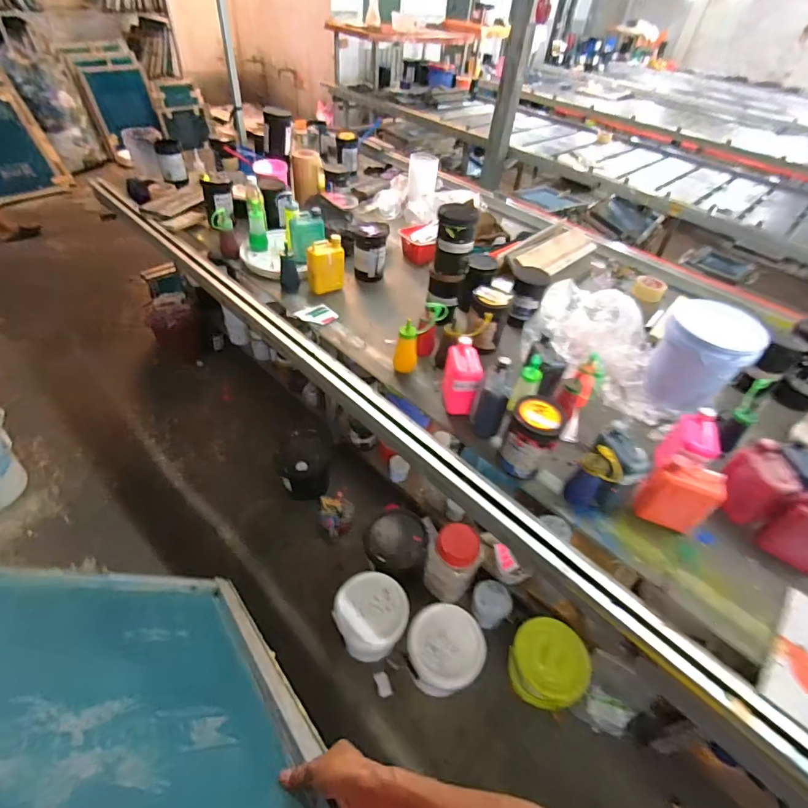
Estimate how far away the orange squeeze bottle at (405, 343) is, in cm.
114.5
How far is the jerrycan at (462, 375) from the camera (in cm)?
105.7
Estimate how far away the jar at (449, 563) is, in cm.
146.7
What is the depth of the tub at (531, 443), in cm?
93.4
